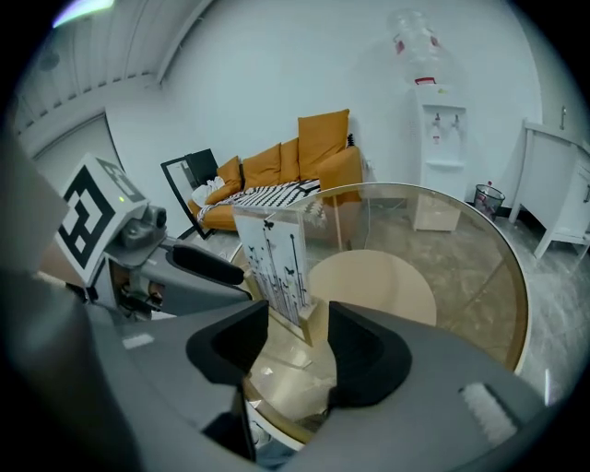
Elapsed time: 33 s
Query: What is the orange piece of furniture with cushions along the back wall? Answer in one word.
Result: Sofa
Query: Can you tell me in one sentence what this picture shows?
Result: A wide-angle view past dark gripper jaws shows a round glass table with a decorated panel standing on it, in a pale-walled room with a sofa and a water dispenser.
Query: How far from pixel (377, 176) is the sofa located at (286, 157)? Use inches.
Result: approximately 27.5 inches
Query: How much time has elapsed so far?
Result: 33 seconds have elapsed.
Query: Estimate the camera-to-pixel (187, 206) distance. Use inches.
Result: approximately 51.9 inches
